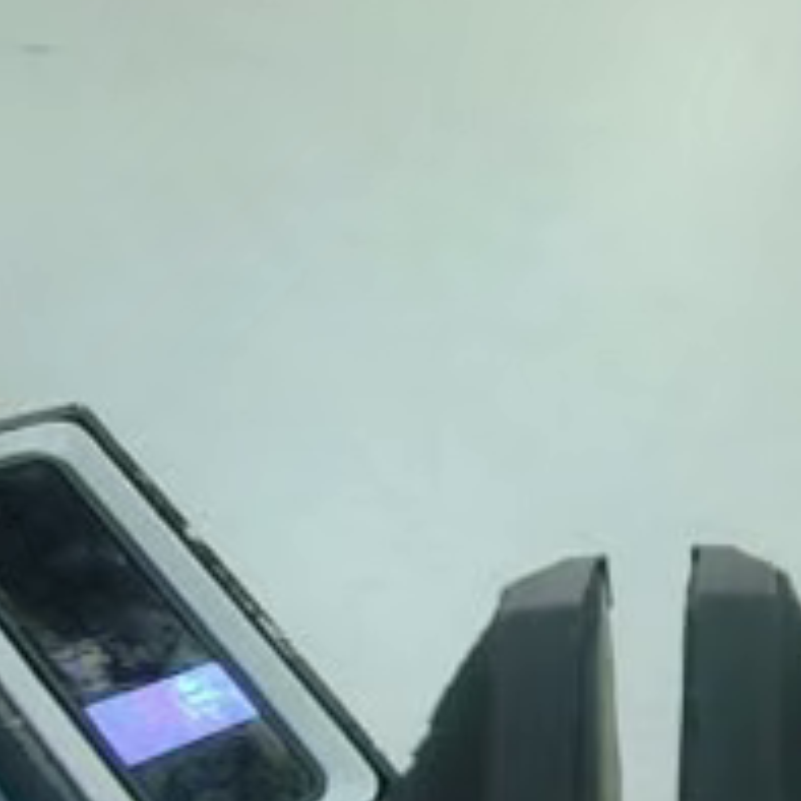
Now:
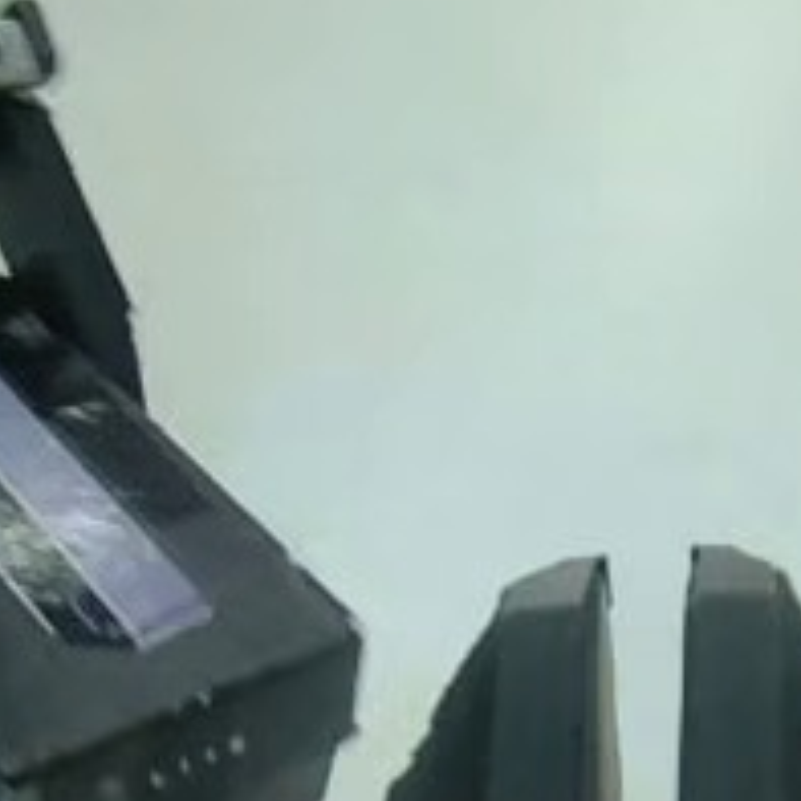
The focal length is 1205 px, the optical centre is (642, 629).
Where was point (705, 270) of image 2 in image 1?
[729, 344]
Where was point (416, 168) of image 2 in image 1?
[463, 231]
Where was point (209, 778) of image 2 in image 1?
moved
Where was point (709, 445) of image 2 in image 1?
[731, 520]
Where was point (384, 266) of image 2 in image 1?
[433, 329]
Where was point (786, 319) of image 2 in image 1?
out of view
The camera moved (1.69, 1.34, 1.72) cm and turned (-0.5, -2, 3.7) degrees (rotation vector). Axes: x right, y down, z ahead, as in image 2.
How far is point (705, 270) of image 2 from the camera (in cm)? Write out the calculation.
In image 1: (729, 344)
Lens distortion: small
Corrected for the turn = (729, 344) rotated by (0.5, 2, -3.7) degrees = (753, 326)
Disparity in y = 326 - 270 = 56 px
Pixels from centre = 326 - 629 = -303 px
Depth = (focal length × move down - pixels from centre × move ahead) / disparity = (1205 × 1.34 - (-303) × 1.72) / 56 = (1614.7 - (-521.16)) / 56 = 2135.86 / 56 = 38.1 cm
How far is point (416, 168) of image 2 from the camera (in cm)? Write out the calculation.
In image 1: (463, 231)
Lens distortion: small
Corrected for the turn = (463, 231) rotated by (0.5, 2, -3.7) degrees = (480, 232)
Disparity in x = 480 - 416 = 64 px
Pixels from centre = 480 - 642 = -162 px
Depth = (focal length × move right - pixels from centre × move ahead) / disparity = (1205 × 1.69 - (-162) × 1.72) / 64 = (2036.45 - (-278.64)) / 64 = 2315.09 / 64 = 36.2 cm
